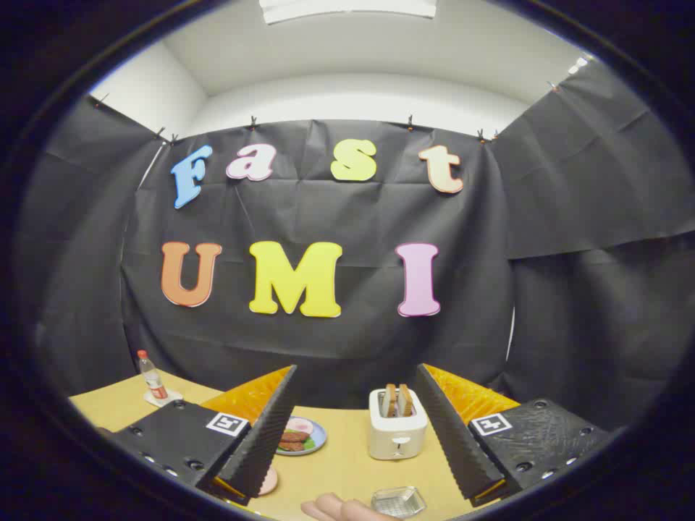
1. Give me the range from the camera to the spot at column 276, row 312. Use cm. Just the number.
80.5
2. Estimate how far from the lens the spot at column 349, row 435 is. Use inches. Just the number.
18.8
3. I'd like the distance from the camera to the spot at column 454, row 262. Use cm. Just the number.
82.5
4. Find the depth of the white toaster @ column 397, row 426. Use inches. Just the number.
13.6
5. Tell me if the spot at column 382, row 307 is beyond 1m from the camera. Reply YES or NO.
NO
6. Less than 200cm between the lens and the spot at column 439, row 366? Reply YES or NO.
YES
